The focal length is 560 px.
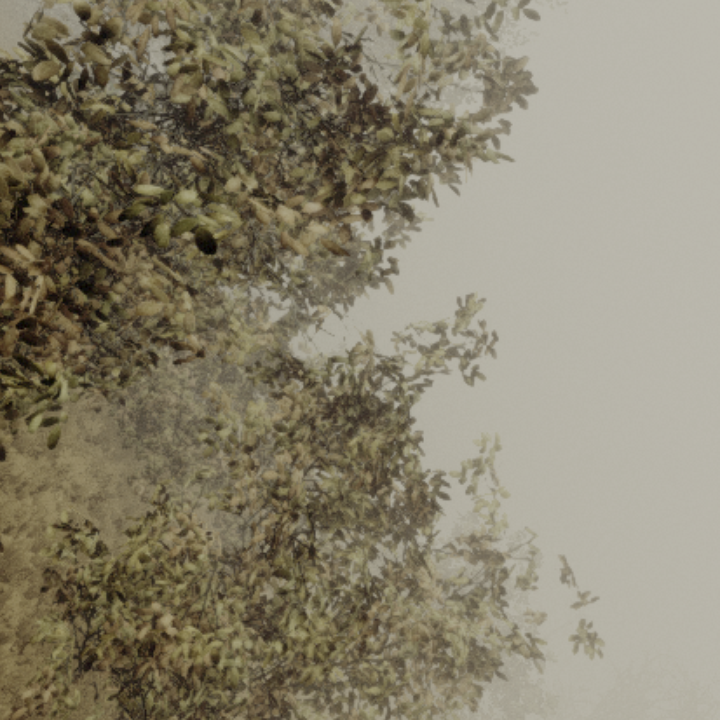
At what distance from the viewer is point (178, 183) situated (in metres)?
3.89

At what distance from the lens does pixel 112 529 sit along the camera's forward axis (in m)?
9.73

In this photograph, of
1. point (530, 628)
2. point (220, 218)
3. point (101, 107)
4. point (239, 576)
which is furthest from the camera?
point (530, 628)

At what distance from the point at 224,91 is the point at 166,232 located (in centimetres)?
148

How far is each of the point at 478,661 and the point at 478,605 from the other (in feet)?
2.04

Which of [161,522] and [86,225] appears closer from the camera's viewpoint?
[86,225]

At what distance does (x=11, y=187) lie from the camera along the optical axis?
10.5 feet

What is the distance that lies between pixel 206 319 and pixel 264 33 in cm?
387

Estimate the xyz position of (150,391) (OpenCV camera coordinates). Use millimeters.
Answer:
(-3943, 534, 10217)

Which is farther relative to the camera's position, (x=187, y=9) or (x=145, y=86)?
(x=145, y=86)

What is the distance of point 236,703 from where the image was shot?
211 inches

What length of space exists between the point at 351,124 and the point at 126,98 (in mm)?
2031

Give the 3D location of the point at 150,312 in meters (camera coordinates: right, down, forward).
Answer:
(-1.29, -0.30, 3.30)

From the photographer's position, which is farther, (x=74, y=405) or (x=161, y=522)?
(x=74, y=405)

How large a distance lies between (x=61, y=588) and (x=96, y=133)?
4181 mm

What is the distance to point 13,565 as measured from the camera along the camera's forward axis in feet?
23.2

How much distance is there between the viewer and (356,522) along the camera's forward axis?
6464 mm

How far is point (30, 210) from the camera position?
305cm

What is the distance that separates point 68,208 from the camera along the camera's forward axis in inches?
132

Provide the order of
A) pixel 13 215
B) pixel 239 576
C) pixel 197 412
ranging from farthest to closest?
pixel 197 412 > pixel 239 576 > pixel 13 215

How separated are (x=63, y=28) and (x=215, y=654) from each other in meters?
4.20

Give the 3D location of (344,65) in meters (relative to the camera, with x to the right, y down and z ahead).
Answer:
(-0.12, -1.97, 3.52)

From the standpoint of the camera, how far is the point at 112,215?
134 inches
